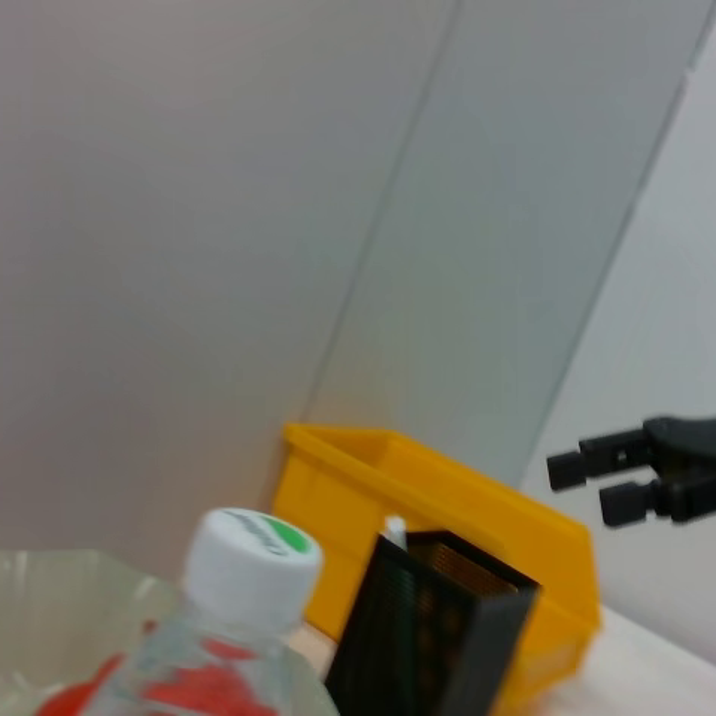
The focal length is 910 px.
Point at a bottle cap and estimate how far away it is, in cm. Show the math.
Pixel: (254, 566)
Edges: (190, 550), (311, 590)
Size in the image = sqrt((311 - 190)^2 + (590 - 550)^2) = 127 px
Physical size: about 3.1 cm
Distance = focal length * physical size / size in the image = 910 * 3.1 / 127 = 22.2 cm
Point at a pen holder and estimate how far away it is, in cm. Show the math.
Pixel: (439, 612)
Edges: (352, 607), (507, 665)
Size in the image = sqrt((507 - 352)^2 + (665 - 607)^2) = 165 px
Physical size: about 9.1 cm
Distance = focal length * physical size / size in the image = 910 * 9.1 / 165 = 50.2 cm
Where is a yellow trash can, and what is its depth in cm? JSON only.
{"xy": [349, 478], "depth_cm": 59.9}
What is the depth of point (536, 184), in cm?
77.8
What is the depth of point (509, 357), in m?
0.86
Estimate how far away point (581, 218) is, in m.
0.87
